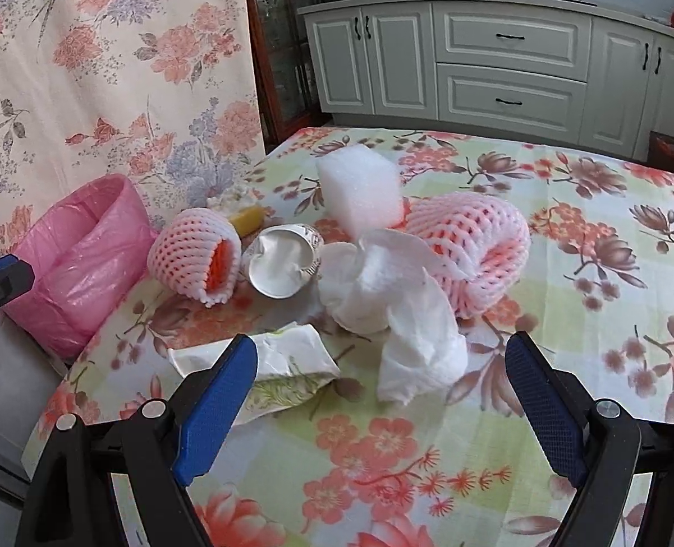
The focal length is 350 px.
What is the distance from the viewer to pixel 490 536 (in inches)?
5.08

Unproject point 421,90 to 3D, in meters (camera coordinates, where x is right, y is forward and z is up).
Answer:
(0.413, 1.548, 0.931)

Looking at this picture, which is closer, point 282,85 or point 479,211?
point 479,211

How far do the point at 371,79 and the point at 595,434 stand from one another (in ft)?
6.335

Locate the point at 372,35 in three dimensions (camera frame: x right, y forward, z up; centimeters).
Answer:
(14.5, 145.6, 120.6)

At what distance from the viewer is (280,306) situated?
0.897 feet

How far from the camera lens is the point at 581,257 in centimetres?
23.6

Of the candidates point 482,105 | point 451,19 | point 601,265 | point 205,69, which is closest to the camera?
point 601,265

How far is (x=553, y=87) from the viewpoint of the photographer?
3.764 feet

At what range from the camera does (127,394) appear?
241mm

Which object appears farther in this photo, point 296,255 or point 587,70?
point 587,70

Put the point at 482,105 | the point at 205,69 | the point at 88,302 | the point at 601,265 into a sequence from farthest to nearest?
1. the point at 482,105
2. the point at 205,69
3. the point at 88,302
4. the point at 601,265

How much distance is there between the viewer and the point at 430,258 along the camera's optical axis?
18.5 cm

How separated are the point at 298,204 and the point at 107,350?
25.5 centimetres

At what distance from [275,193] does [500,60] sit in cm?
142.0

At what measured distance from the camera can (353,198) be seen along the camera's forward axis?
0.277m

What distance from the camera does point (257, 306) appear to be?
0.279 meters

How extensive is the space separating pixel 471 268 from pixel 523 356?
0.087 meters

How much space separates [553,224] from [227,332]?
0.980 feet

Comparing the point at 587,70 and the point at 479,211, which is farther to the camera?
the point at 587,70

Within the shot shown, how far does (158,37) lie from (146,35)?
1.04 inches

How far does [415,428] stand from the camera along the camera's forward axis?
185 millimetres

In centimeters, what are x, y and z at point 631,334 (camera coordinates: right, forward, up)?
(20.7, 17.8, -4.9)
